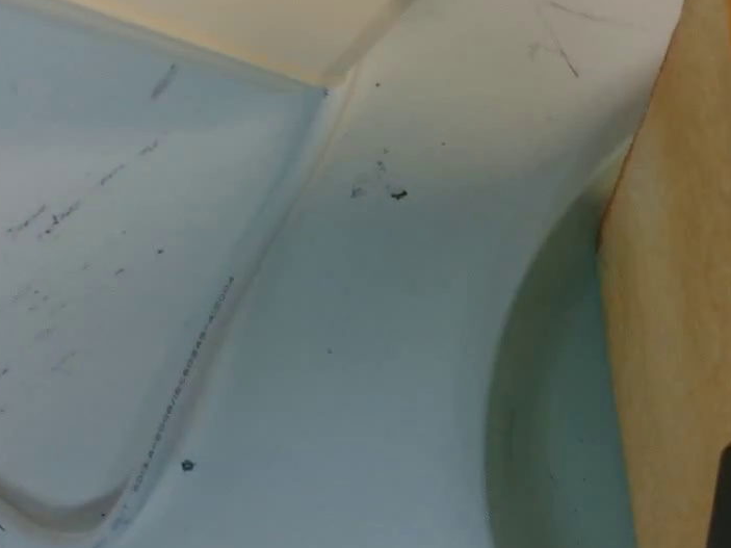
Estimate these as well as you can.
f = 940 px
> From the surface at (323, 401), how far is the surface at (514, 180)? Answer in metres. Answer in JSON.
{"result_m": 0.071}
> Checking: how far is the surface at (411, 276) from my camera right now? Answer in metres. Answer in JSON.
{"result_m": 0.222}
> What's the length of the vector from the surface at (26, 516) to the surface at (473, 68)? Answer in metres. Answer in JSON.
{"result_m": 0.173}
